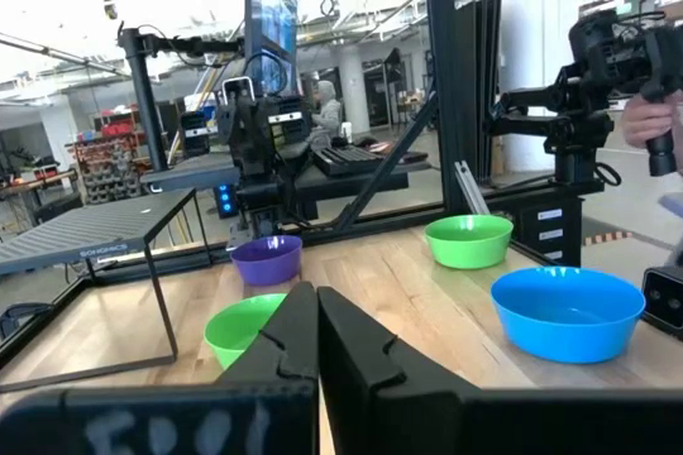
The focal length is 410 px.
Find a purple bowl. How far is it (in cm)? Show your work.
Pixel: (267, 267)
Edges: (235, 265), (300, 257)
Apparent size = √((300 − 235)² + (265 − 257)²) = 65 px
Actual size ≈ 10.0 cm
Depth = focal length × actual size / apparent size = 410 × 10.0 / 65 = 63.1 cm
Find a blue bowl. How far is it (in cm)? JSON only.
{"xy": [571, 309], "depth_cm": 40.5}
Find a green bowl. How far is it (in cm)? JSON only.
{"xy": [458, 231], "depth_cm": 63.3}
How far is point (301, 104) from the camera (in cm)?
60.1
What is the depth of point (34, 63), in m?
4.140
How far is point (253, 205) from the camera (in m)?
0.743
